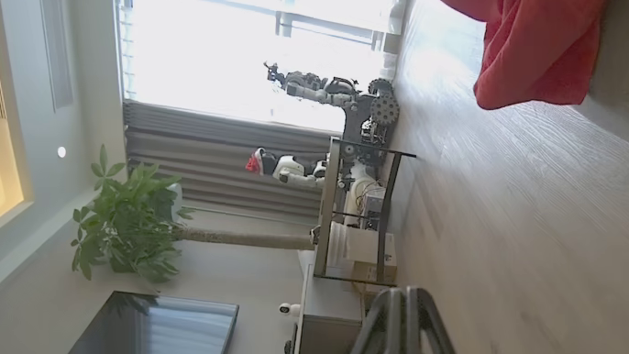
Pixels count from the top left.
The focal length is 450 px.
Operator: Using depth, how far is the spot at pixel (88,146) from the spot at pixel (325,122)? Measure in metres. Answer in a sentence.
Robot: As the crow flies, the spot at pixel (88,146) to the spot at pixel (325,122) is 2.01 m.
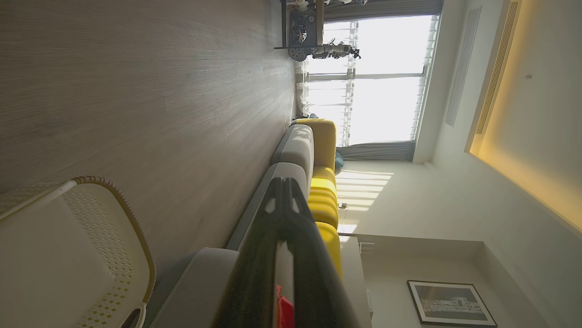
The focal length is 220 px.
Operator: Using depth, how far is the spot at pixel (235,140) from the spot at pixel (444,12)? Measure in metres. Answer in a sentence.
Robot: As the crow flies, the spot at pixel (235,140) to the spot at pixel (444,12) is 3.85 m.
